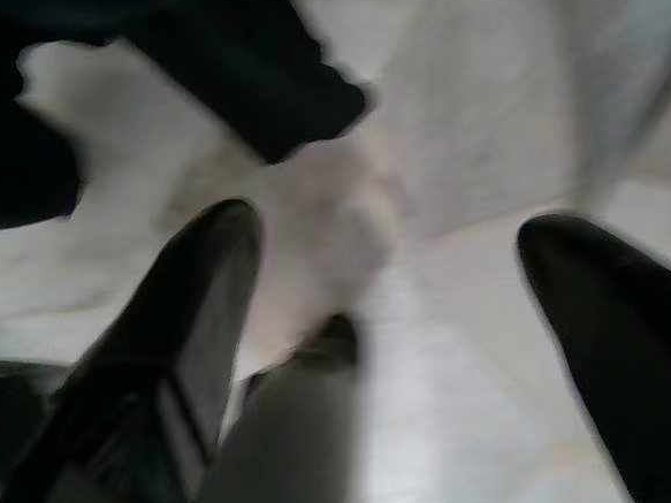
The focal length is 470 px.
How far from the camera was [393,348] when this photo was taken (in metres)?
0.627

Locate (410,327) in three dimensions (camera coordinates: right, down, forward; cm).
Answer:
(9.9, 10.0, 62.4)

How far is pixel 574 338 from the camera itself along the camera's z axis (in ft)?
0.276

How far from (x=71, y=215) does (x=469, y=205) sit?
64.1cm

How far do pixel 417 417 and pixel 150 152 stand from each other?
1.960 ft

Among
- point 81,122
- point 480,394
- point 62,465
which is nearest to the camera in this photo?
point 62,465

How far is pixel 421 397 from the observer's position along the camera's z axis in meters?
0.625

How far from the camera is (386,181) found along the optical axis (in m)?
0.624

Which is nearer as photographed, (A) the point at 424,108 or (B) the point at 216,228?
(B) the point at 216,228

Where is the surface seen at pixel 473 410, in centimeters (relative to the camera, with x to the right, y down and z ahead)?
(18.2, 20.9, 62.0)

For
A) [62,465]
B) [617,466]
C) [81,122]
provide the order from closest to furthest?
[62,465] → [617,466] → [81,122]

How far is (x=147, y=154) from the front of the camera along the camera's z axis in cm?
78.9

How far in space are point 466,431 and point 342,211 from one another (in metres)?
0.335

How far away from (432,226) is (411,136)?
4.82 inches

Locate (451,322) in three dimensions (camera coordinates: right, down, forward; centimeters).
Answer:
(15.3, 9.3, 61.9)

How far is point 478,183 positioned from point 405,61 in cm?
19.0

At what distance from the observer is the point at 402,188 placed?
2.041 ft

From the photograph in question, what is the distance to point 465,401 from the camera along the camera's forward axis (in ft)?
2.034

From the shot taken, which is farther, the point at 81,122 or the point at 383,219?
the point at 81,122

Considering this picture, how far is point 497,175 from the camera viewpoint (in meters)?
0.615

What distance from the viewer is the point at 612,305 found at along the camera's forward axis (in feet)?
0.234

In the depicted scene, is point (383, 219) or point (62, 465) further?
point (383, 219)

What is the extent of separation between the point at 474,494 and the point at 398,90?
549mm
